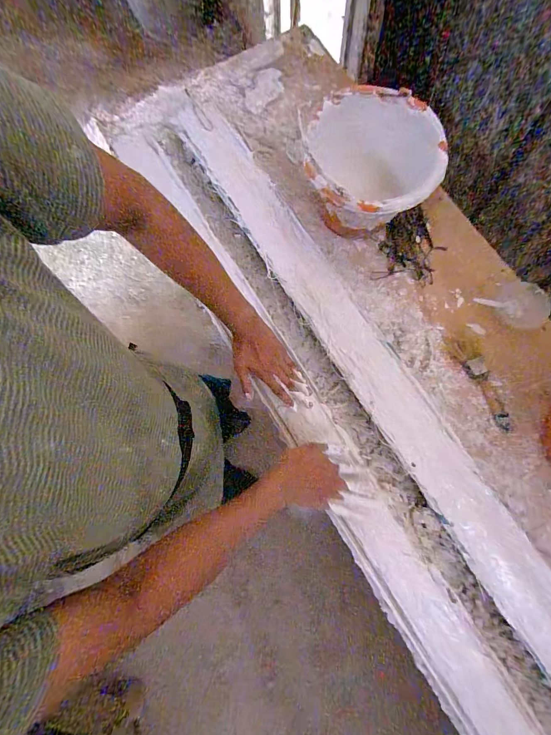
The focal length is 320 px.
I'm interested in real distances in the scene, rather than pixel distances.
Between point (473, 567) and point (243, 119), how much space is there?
3.432 ft

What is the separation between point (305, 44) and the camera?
86.5 centimetres

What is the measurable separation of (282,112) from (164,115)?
11.07 inches

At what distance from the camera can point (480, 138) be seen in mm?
1180

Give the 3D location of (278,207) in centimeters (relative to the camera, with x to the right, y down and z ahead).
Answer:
(0.7, -33.2, 70.3)

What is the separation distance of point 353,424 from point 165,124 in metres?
0.805

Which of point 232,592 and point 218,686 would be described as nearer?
point 218,686

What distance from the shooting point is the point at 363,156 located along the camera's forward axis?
671 millimetres

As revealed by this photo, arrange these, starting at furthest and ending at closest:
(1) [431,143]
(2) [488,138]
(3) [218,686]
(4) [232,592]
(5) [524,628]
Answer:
(2) [488,138] > (1) [431,143] > (5) [524,628] > (4) [232,592] > (3) [218,686]

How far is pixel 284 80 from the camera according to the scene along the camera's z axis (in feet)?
2.712

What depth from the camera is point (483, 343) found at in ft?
2.161

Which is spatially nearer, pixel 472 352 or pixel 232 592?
pixel 232 592

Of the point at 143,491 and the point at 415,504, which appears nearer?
the point at 143,491

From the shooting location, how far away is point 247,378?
571 millimetres

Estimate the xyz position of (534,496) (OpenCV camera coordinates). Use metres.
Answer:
(0.482, 0.243, 0.581)

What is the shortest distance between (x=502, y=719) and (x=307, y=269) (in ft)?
2.675

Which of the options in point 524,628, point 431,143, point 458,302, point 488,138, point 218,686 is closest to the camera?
point 218,686

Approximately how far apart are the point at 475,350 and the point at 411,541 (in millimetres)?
395

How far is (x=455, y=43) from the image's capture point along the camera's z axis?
0.996 metres

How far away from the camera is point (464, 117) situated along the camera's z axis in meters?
1.160

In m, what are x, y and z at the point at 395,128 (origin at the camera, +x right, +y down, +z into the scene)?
(0.221, -0.435, 0.623)

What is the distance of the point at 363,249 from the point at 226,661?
738mm

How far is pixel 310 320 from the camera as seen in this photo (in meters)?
0.628
